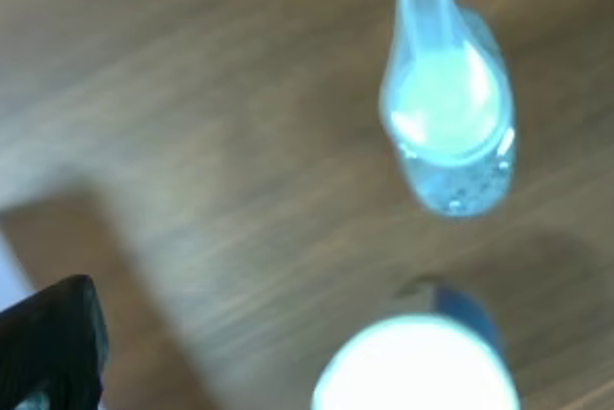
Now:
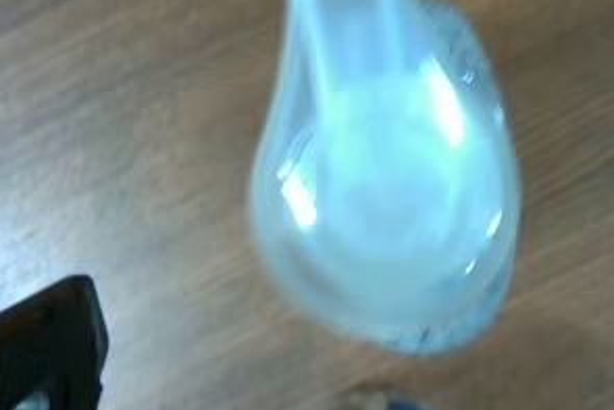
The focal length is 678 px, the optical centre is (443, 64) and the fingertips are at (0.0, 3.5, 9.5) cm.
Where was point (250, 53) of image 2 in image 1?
[331, 48]
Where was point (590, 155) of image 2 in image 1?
[574, 114]
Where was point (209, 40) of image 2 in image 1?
[300, 40]
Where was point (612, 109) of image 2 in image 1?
[589, 81]
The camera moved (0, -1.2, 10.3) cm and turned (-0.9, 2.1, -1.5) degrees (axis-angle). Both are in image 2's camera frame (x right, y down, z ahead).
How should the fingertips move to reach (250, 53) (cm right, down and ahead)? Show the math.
Match in image 1: (331, 48)
Lens distortion: small
Without the rotation = (331, 48) rotated by (0.9, -2.1, 1.5) degrees = (306, 34)
Disparity in x = 306 − 250 = 56 px
Pixels from centre = 306 − 443 = -137 px
Depth = (focal length × move right − pixels from centre × move ahead) / disparity = (678 × 0 − (-137) × 10.3) / 56 = (0 − (-1411.1)) / 56 = 1411.1 / 56 = 25.2 cm
Right of the camera = (x − centre x) × depth / focal length = (250 − 443) × 25.2 / 678 = -7.2 cm
Down from the camera = (y − centre y) × depth / focal length = (53 − 64) × 25.2 / 678 = -0.4 cm
Offset = (right, down, depth) − fingertips = (-7.2, -0.4, 25.2) − (0.0, 3.5, 9.5) = (-7.2, -3.9, 15.7) cm
Would the fingertips close on that exact spot? no
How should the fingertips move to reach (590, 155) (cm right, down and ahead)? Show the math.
Match in image 1: (574, 114)
Lens distortion: small
Without the rotation = (574, 114) rotated by (0.9, -2.1, 1.5) degrees = (547, 106)
Disparity in y = 106 − 155 = -49 px
Pixels from centre = 106 − 64 = 42 px
Depth = (focal length × move down − pixels from centre × move ahead) / disparity = (678 × (-1.2) − 42 × 10.3) / (-49) = (-813.6 − 432.6) / (-49) = -1246.2 / (-49) = 25.4 cm
Right of the camera = (x − centre x) × depth / focal length = (590 − 443) × 25.4 / 678 = 5.5 cm
Down from the camera = (y − centre y) × depth / focal length = (155 − 64) × 25.4 / 678 = 3.4 cm
Offset = (right, down, depth) − fingertips = (5.5, 3.4, 25.4) − (0.0, 3.5, 9.5) = (5.5, -0.1, 15.9) cm
Would the fingertips close on that exact spot? no
